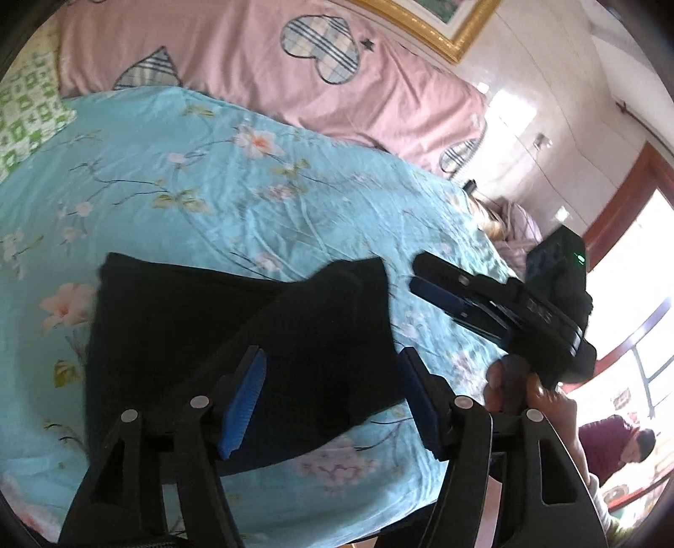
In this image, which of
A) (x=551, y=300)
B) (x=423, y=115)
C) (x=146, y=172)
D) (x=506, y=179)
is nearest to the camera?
(x=551, y=300)

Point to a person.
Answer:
(611, 439)

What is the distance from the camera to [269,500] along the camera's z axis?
0.143 metres

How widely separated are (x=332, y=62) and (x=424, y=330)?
59.1 cm

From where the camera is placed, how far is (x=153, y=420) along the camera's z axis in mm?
62

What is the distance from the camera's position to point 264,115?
1.605 feet

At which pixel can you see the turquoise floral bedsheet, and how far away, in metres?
(210,189), 0.321 metres

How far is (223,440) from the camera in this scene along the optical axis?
61mm

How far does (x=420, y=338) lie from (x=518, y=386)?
0.151 meters

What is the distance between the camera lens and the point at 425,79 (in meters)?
0.538

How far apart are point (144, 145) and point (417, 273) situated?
17.64 inches

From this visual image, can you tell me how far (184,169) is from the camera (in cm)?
31.8

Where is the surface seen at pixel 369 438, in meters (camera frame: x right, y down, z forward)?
(0.033, 0.135, 0.196)

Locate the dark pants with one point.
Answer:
(177, 320)

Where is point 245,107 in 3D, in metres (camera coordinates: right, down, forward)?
(-0.193, -0.396, 0.463)

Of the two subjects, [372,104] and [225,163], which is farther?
[372,104]

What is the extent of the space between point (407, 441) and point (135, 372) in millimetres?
238

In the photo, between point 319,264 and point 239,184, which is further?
point 239,184

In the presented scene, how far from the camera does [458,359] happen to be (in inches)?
11.43

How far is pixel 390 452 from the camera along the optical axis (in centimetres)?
19.1
